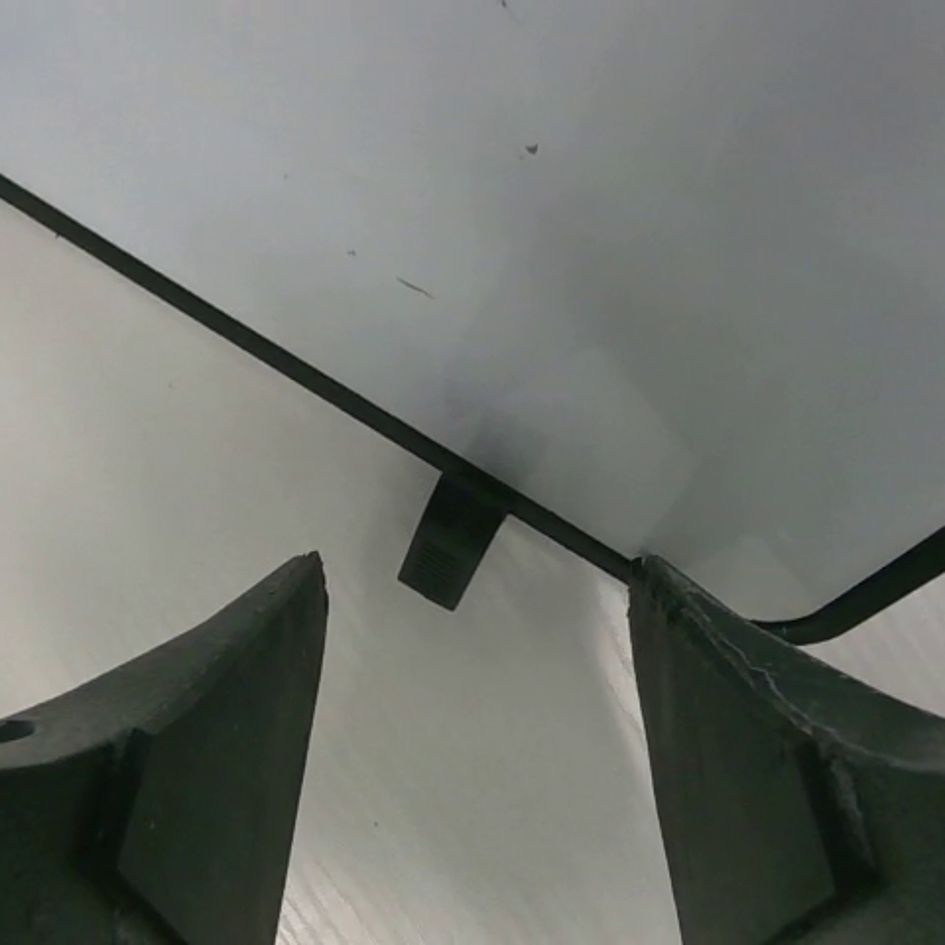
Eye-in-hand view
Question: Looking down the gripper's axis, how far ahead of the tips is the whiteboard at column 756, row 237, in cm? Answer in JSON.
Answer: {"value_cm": 0.9}

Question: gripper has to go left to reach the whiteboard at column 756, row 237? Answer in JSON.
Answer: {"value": false}

